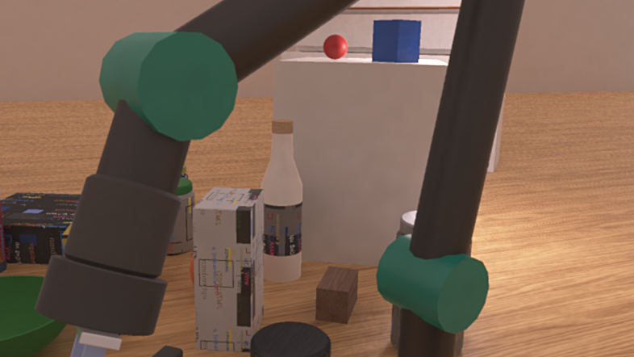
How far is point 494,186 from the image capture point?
1457mm

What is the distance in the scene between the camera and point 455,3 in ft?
4.84

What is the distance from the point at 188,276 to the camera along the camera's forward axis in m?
0.85

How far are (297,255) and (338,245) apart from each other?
0.10m

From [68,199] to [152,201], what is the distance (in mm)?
762

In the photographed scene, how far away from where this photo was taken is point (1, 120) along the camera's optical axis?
94.77 inches

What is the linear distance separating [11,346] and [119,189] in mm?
329

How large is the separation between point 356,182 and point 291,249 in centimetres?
14.7

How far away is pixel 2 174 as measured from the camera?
1453 millimetres

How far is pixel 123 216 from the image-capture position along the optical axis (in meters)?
0.33

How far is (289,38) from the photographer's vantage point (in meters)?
0.39

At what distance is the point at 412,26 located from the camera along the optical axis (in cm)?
90.1

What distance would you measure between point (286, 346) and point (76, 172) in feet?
3.61

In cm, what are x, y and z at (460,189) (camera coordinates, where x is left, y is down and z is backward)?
(-11.8, 0.9, -48.0)

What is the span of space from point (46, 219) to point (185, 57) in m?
0.67

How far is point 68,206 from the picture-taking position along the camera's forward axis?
0.98m

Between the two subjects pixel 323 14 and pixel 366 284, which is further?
pixel 366 284

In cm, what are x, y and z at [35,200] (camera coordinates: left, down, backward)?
(49.3, 3.9, -100.6)

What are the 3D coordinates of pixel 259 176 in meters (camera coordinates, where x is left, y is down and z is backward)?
(0.150, -0.005, -1.507)
